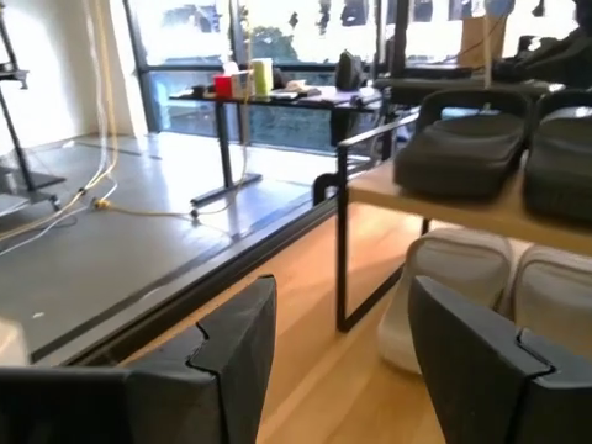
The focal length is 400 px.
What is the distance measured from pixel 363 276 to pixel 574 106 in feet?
0.844

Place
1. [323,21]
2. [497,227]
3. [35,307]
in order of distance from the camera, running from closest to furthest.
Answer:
1. [497,227]
2. [35,307]
3. [323,21]

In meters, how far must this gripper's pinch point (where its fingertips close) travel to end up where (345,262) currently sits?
0.235

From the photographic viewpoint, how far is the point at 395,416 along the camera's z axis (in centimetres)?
28.4

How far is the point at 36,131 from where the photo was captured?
4436 millimetres

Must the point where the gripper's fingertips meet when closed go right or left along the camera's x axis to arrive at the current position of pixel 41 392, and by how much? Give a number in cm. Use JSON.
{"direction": "left", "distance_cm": 3.4}

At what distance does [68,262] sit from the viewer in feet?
7.756

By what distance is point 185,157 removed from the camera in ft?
14.244

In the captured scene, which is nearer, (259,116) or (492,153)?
(492,153)

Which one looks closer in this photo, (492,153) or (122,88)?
(492,153)

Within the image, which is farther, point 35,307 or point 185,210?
point 185,210

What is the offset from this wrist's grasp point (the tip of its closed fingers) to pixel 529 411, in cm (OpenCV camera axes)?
(2.0, 0.6, -5.6)

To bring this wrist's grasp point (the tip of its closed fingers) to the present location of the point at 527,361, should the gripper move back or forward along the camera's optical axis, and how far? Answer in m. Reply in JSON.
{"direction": "back", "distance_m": 0.047}

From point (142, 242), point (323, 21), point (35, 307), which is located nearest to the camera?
point (35, 307)

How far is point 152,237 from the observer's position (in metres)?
2.646

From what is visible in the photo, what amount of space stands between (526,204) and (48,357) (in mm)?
1879

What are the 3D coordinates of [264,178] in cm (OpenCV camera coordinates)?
(-28.9, -40.4, 369.9)

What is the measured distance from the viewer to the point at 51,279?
7.183 feet

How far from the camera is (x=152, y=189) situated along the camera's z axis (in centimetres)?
348.0

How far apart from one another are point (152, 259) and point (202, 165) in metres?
1.843

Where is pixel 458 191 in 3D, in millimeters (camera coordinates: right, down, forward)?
(109, -20, 266)

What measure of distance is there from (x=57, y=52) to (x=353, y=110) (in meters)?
3.913

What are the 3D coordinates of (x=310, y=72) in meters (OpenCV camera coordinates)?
(0.126, -1.321, 3.523)

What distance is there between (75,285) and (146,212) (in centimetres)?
98.8

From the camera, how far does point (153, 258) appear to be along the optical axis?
2.397m

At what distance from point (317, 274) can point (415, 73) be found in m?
0.911

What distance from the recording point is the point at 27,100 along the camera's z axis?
14.072 ft
